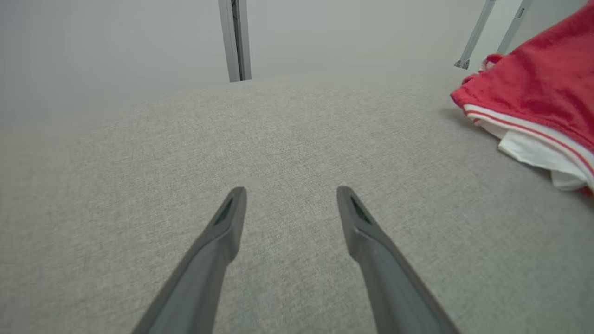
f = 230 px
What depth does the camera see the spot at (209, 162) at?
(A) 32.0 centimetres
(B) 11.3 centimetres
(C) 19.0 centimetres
(C)
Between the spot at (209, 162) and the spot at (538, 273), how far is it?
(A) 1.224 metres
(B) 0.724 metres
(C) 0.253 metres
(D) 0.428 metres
(C)
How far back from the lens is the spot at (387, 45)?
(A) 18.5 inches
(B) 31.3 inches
(B)
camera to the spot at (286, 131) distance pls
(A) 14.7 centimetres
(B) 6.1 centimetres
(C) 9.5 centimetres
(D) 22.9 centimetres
(D)
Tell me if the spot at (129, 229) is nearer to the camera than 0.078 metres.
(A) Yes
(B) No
(B)
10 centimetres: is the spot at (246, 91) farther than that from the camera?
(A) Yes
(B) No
(A)
